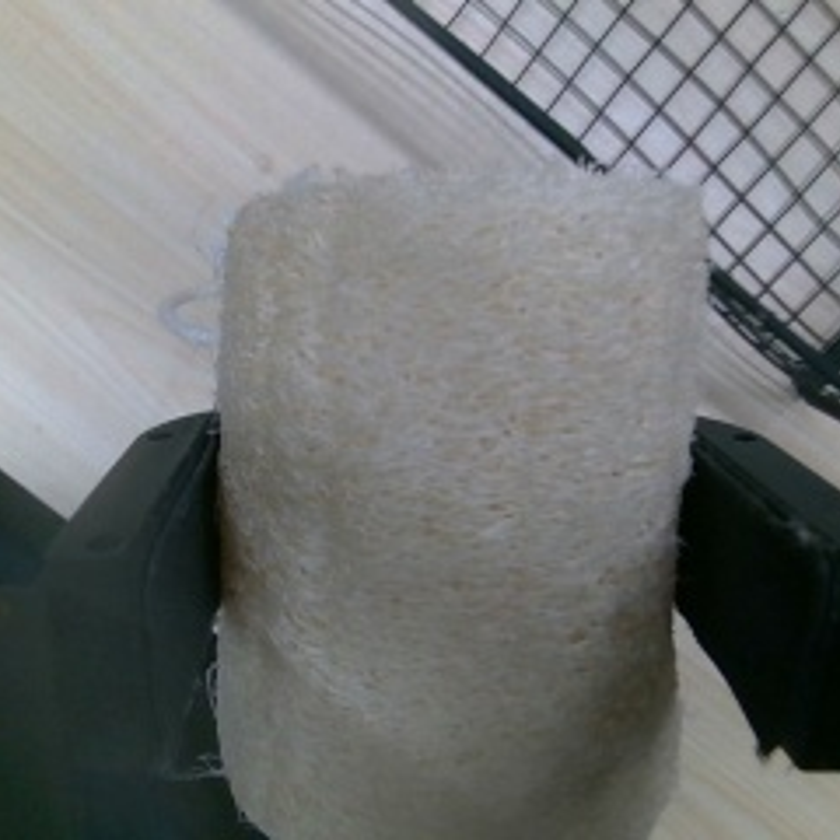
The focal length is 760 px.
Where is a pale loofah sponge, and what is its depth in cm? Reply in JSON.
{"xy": [463, 316], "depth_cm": 6.9}
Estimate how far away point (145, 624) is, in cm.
6.7
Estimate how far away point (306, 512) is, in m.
0.078
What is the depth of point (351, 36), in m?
0.235
